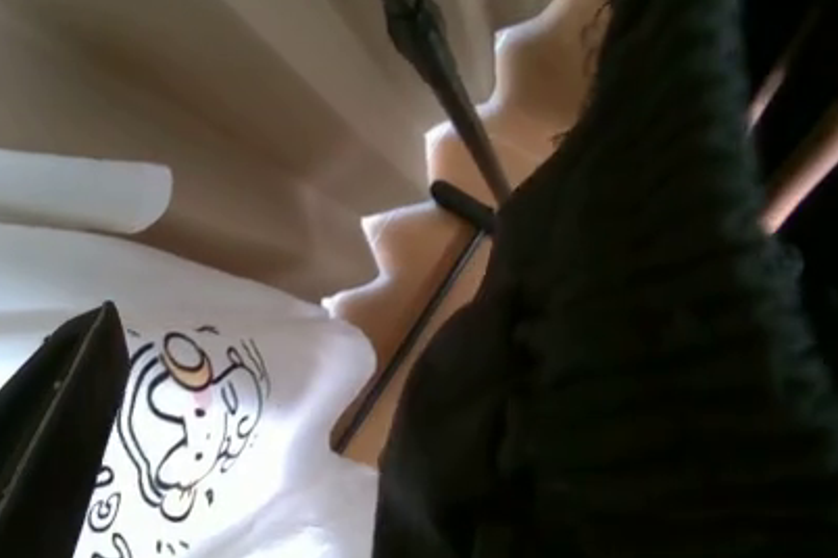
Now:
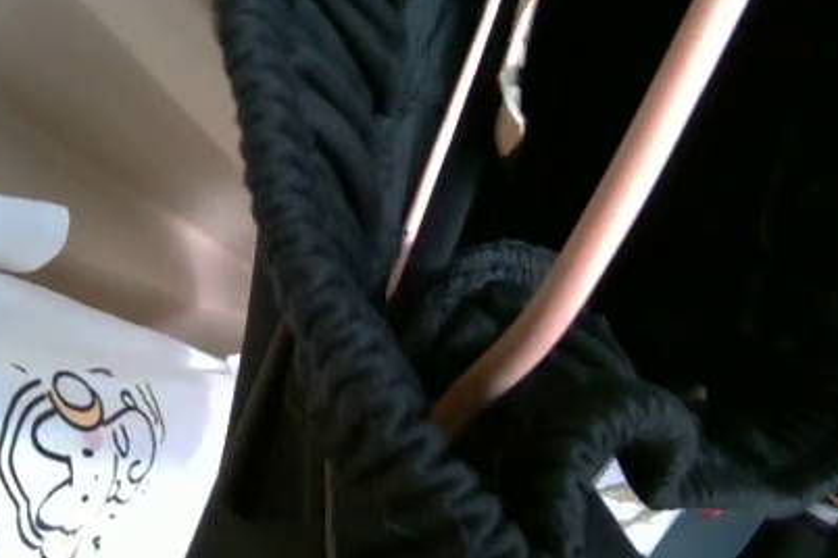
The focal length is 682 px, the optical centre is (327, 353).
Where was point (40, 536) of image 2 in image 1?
[160, 494]
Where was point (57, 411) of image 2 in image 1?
[169, 373]
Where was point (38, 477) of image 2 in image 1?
[156, 440]
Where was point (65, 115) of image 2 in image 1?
[164, 69]
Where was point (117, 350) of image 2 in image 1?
[225, 306]
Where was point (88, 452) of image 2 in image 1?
[200, 412]
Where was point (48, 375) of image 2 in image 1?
[160, 338]
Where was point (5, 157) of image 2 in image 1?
[108, 117]
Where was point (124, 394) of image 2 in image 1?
[230, 351]
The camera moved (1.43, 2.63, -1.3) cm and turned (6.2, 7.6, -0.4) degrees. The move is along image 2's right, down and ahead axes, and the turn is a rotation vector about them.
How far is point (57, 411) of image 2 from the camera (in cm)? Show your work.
In image 1: (169, 373)
Lens distortion: small
With the camera's turn undone = (169, 373) rotated by (-6.2, -7.6, 0.4) degrees = (68, 448)
Shift in y = 448 - 411 = 37 px
Pixels from centre = 448 - 353 = 95 px
Depth = (focal length * move down - pixels from centre * move ahead) / shift = (682 * 2.63 - 95 * (-1.3)) / 37 = (1793.66 - (-123.5)) / 37 = 1917.16 / 37 = 51.8 cm
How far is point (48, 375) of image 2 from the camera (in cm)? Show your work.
In image 1: (160, 338)
Lens distortion: small
With the camera's turn undone = (160, 338) rotated by (-6.2, -7.6, 0.4) degrees = (59, 411)
Shift in y = 411 - 375 = 36 px
Pixels from centre = 411 - 353 = 58 px
Depth = (focal length * move down - pixels from centre * move ahead) / shift = (682 * 2.63 - 58 * (-1.3)) / 36 = (1793.66 - (-75.4)) / 36 = 1869.06 / 36 = 51.9 cm
